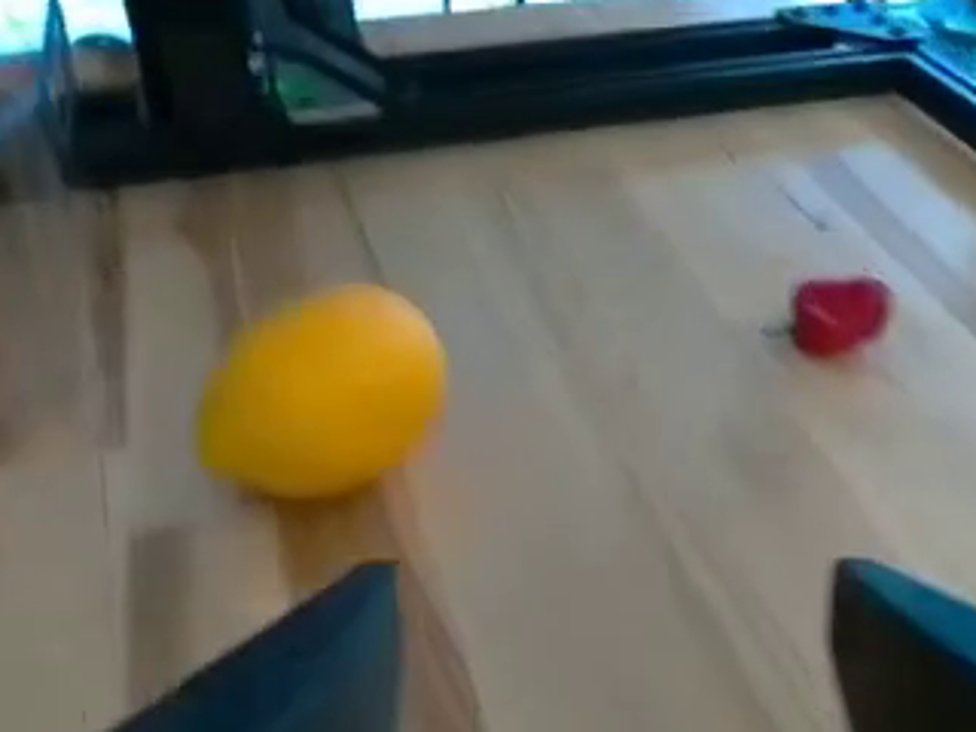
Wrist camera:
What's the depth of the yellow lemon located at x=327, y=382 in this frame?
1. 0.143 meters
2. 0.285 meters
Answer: 2
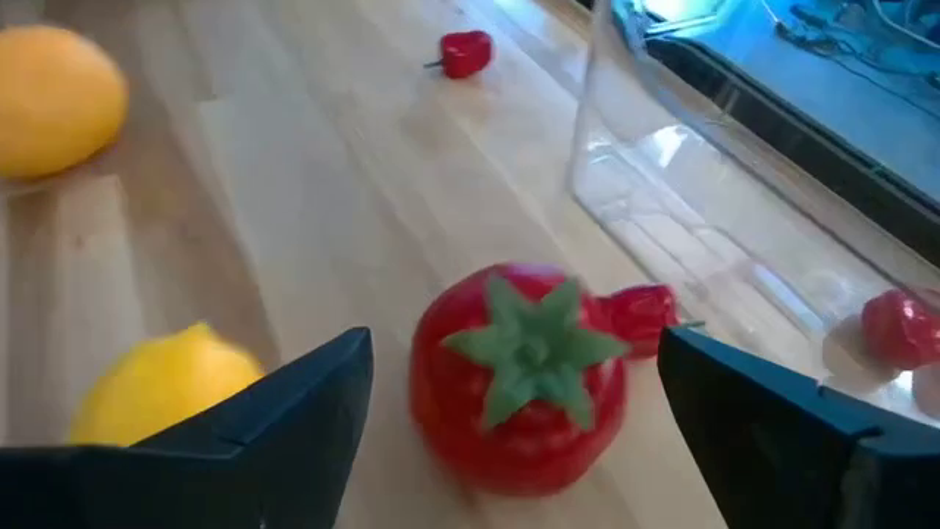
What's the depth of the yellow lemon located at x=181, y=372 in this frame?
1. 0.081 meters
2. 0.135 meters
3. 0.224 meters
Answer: 2
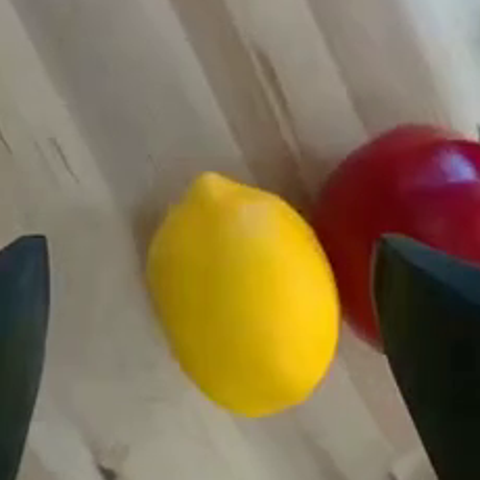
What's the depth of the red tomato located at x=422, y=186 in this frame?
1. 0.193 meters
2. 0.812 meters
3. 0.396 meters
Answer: 1
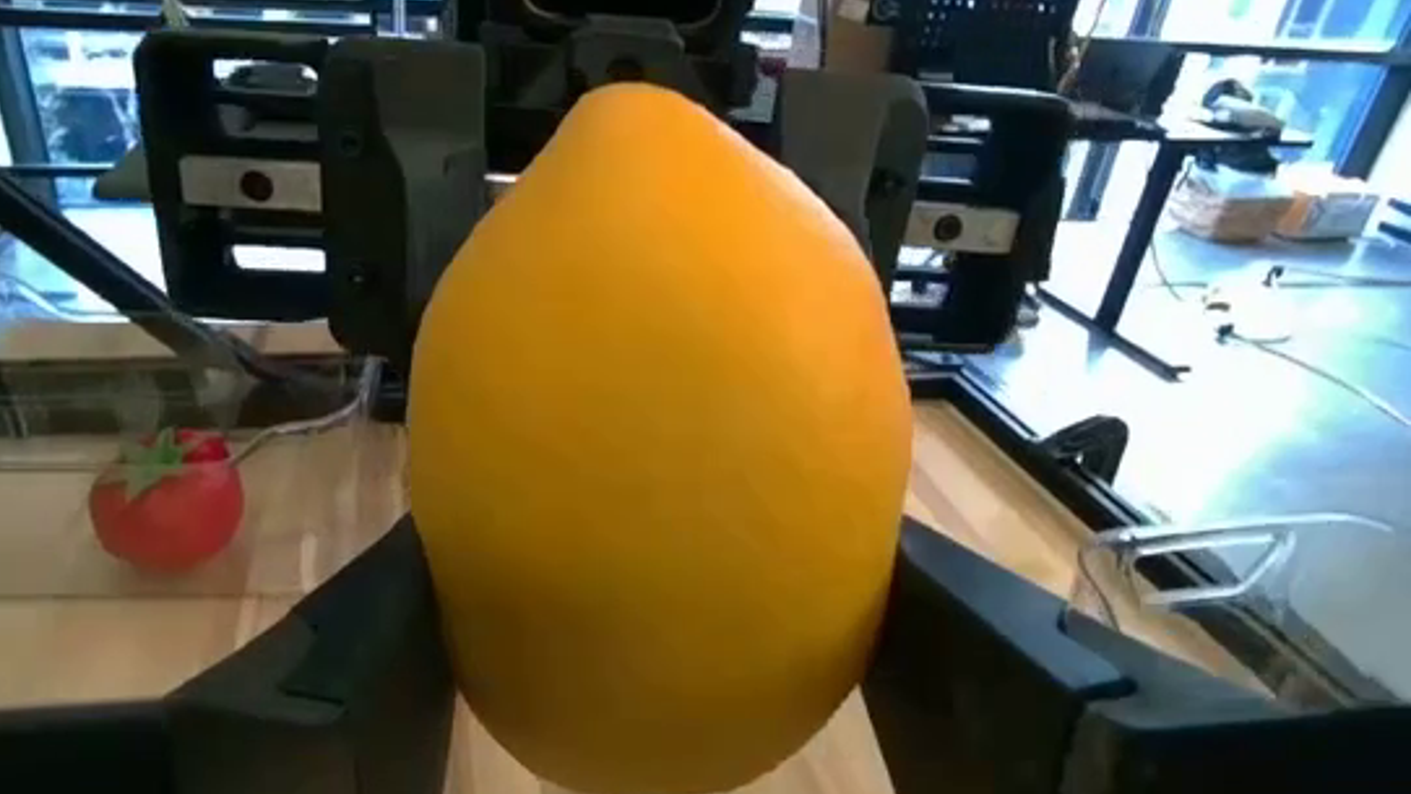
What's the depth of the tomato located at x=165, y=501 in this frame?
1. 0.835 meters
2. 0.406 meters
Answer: 2
